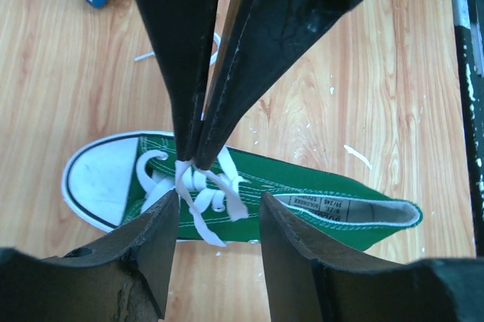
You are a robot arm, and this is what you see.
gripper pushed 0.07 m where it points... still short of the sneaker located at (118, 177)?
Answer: No.
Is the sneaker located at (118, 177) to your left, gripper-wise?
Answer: Yes.
